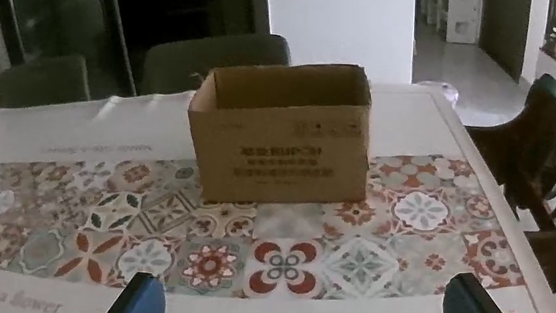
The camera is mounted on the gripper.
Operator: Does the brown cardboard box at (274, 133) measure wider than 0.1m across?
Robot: yes
